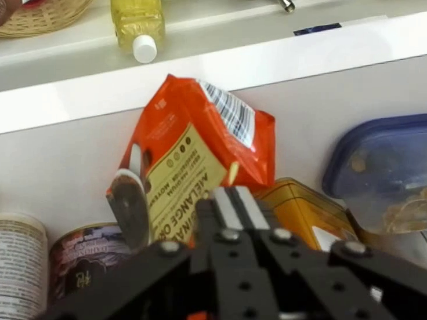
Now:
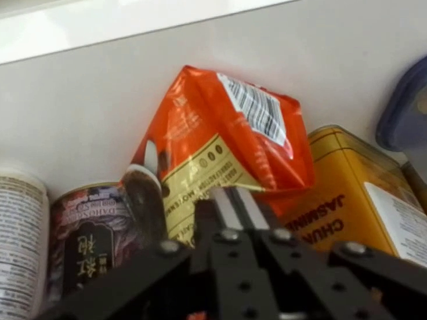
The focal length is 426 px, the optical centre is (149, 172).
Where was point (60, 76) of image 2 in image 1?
[66, 140]
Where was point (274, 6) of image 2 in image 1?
[238, 91]
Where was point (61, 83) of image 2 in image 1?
[67, 146]
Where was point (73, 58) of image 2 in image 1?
[79, 127]
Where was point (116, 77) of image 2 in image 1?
[112, 141]
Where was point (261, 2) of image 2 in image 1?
[228, 87]
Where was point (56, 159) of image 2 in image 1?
[57, 204]
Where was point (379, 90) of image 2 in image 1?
[323, 151]
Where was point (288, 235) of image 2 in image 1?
on the gripper
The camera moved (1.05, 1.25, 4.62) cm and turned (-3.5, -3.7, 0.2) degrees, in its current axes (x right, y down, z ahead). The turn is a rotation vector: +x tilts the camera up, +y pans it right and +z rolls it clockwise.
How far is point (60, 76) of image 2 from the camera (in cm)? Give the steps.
Match in image 1: (66, 140)
Lens distortion: small
Without the rotation = (66, 140) rotated by (3.5, 3.7, -0.2) degrees = (94, 114)
Parallax in y = 114 − 76 = 38 px
Pixels from centre = 114 − 172 = -58 px
Depth = (focal length × move down − pixels from centre × move ahead) / parallax = (426 × 1.25 − (-58) × 4.62) / 38 = (532.5 − (-267.96)) / 38 = 800.46 / 38 = 21.1 cm
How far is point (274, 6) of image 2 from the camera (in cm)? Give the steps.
Match in image 1: (238, 91)
Lens distortion: small
Without the rotation = (238, 91) rotated by (3.5, 3.7, -0.2) degrees = (268, 62)
Parallax in y = 62 − 6 = 56 px
Pixels from centre = 62 − 172 = -110 px
Depth = (focal length × move down − pixels from centre × move ahead) / parallax = (426 × 1.25 − (-110) × 4.62) / 56 = (532.5 − (-508.2)) / 56 = 1040.7 / 56 = 18.6 cm
